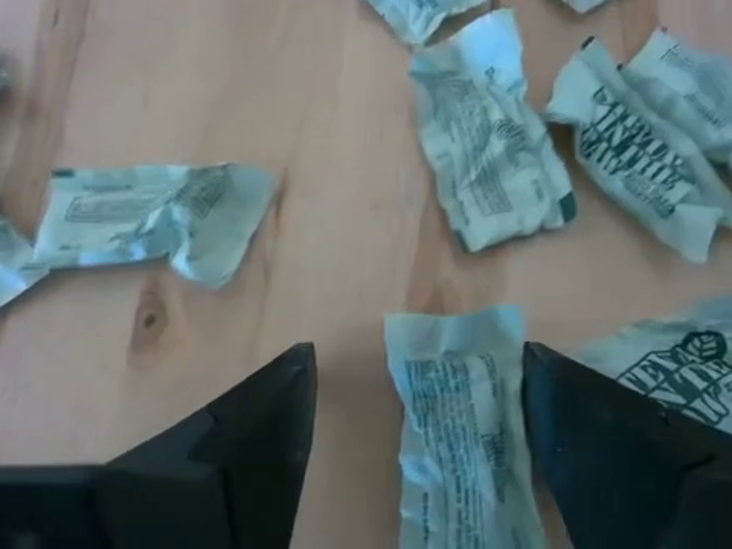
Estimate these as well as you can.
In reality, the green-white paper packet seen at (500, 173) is 29mm wide.
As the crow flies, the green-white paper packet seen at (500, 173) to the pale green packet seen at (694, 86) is 53mm.
